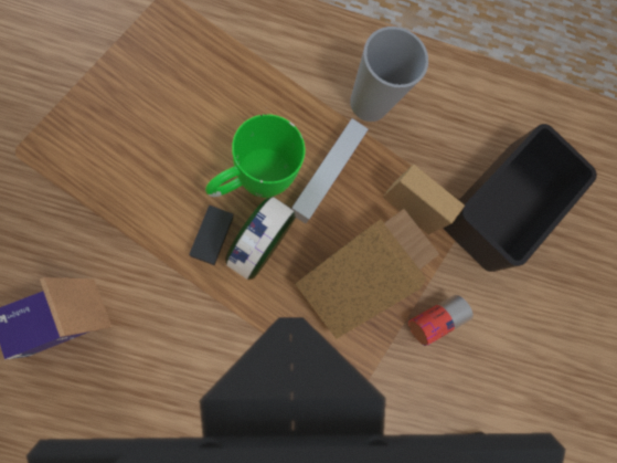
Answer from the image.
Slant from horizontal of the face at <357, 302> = 43°
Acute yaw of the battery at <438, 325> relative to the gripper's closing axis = 27°
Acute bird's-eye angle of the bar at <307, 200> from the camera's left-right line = 58°
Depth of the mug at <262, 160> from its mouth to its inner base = 6.4 cm
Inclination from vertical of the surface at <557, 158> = 0°
